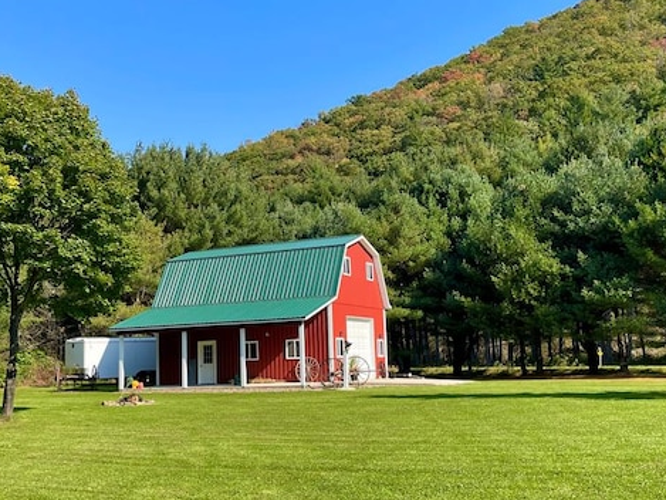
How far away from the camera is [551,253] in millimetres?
32102

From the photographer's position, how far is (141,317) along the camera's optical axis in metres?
28.6

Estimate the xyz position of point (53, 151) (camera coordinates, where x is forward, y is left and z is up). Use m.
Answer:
(14.83, 6.02, 2.12)

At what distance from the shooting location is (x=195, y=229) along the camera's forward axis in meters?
39.4

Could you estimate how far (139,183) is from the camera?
4018 centimetres

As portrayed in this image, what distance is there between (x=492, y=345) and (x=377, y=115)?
31485 millimetres

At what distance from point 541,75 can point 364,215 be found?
122 ft

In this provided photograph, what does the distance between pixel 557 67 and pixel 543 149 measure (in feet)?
80.7

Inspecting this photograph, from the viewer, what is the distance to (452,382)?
24.3 metres

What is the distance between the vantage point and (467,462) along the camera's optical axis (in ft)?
25.5

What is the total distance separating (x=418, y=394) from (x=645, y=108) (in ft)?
144

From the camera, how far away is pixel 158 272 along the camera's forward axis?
36.6 metres

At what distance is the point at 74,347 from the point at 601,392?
2467 centimetres

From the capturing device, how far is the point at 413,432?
34.3ft

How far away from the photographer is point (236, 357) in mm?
27646

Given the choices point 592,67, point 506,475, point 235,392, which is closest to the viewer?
point 506,475

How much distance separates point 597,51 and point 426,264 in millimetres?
43903

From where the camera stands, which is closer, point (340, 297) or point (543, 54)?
point (340, 297)

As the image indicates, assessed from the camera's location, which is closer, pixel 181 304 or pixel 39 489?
pixel 39 489

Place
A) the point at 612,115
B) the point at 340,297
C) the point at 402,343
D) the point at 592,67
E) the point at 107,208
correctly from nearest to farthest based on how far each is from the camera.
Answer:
the point at 107,208, the point at 340,297, the point at 402,343, the point at 612,115, the point at 592,67

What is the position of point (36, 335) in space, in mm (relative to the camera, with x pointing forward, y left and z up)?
(36205, 15810, -4573)

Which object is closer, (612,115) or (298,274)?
(298,274)

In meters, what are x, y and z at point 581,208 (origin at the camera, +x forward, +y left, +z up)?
(33.06, -11.66, 1.94)
